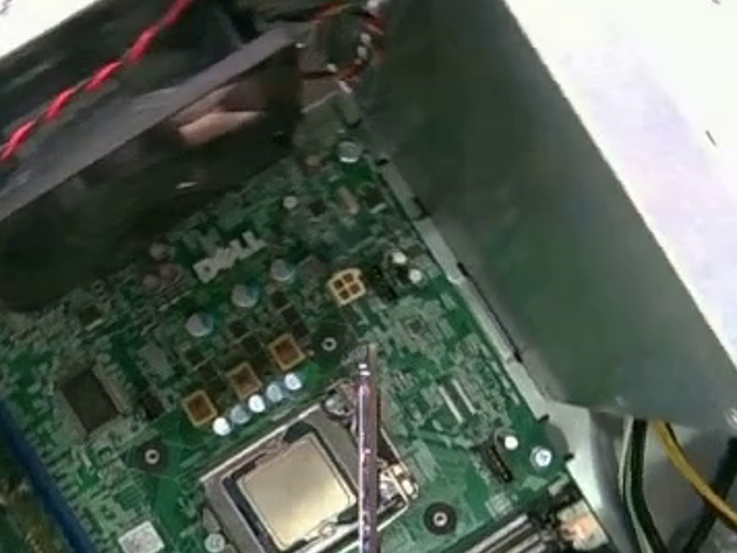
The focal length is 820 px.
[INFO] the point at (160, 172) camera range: 194 millimetres
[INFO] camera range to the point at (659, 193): 166 millimetres
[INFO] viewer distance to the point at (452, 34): 199 millimetres
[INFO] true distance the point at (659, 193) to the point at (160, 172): 111 millimetres
